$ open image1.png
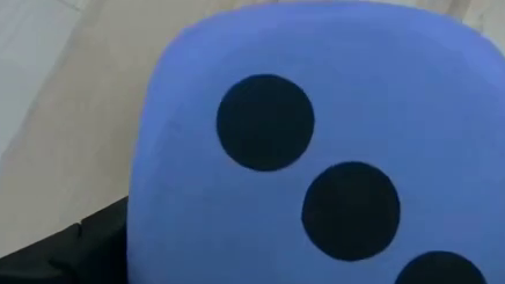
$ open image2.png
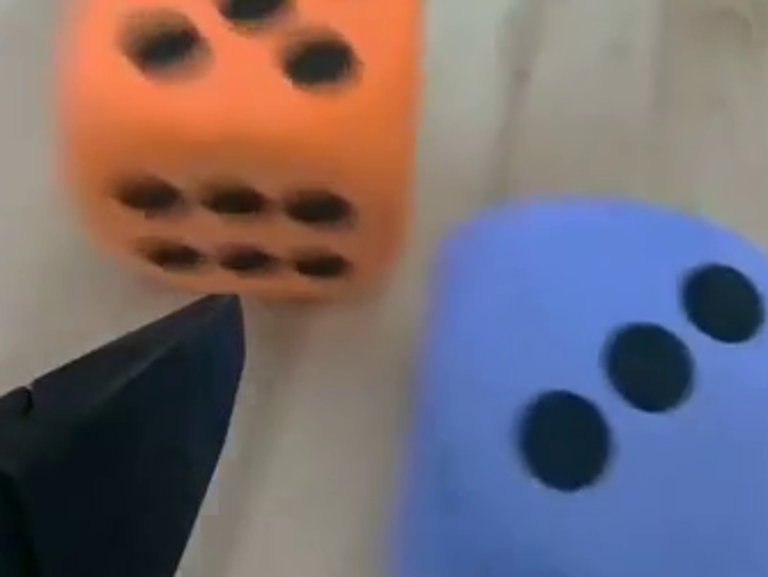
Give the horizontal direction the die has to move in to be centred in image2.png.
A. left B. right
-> B
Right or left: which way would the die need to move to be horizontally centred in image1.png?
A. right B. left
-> B
